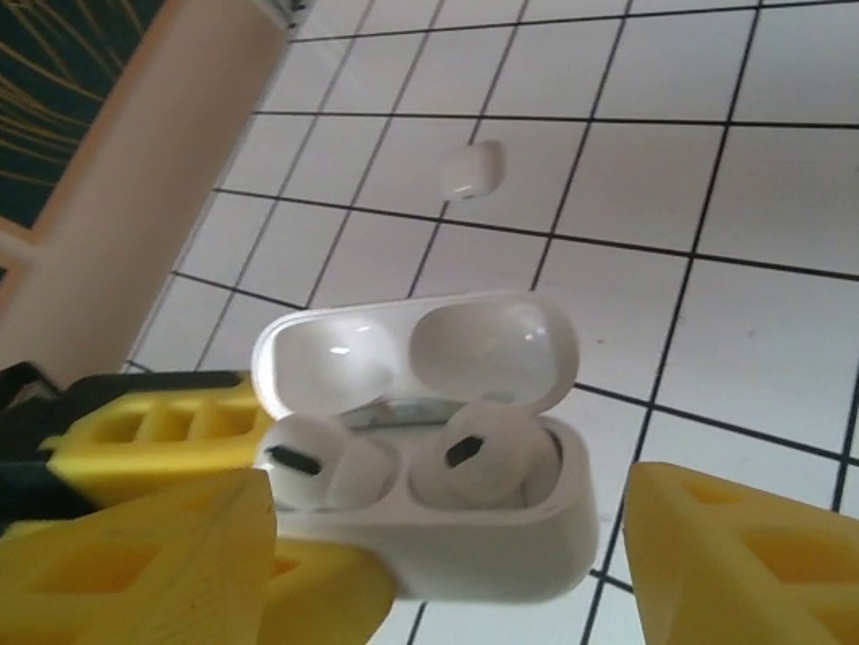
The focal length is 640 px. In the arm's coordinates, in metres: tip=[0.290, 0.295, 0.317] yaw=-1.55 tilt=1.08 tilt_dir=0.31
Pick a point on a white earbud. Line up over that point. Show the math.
White earbud: pixel (324, 467)
Where the gripper would land: (456, 502)
Error right in the image: about -0.020 m
Error up in the image: about 0.005 m
Image right, in the arm's axes = (cos(yaw), sin(yaw)) = (cos(-1.55), sin(-1.55)) = (0.021, -1.000)
Image up, in the arm's axes = (-sin(yaw), cos(yaw)) = (1.000, 0.021)
Move = error right * image right + error up * image up = -0.020 * (0.021, -1.000) + 0.005 * (1.000, 0.021) = (0.005, 0.020) m
Goal = tip + move = (0.290, 0.295) + (0.005, 0.020) = (0.295, 0.315) m
Distance to move = sqrt(0.005^2 + 0.020^2) = 0.021 m
Already lined up (within 0.02 m)? 0.021 >= 0.02, so no
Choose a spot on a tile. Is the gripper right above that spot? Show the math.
Tile: pixel (641, 179)
Where the gripper would land: (456, 502)
Error right in the image: about 0.002 m
Error up in the image: about 0.263 m
Image right, in the arm's axes = (cos(yaw), sin(yaw)) = (cos(-1.55), sin(-1.55)) = (0.021, -1.000)
Image up, in the arm's axes = (-sin(yaw), cos(yaw)) = (1.000, 0.021)
Move = error right * image right + error up * image up = 0.002 * (0.021, -1.000) + 0.263 * (1.000, 0.021) = (0.263, 0.004) m
Goal = tip + move = (0.290, 0.295) + (0.263, 0.004) = (0.553, 0.299) m
Distance to move = sqrt(0.263^2 + 0.004^2) = 0.263 m
Lined up (within 0.02 m)? 0.263 >= 0.02, so no
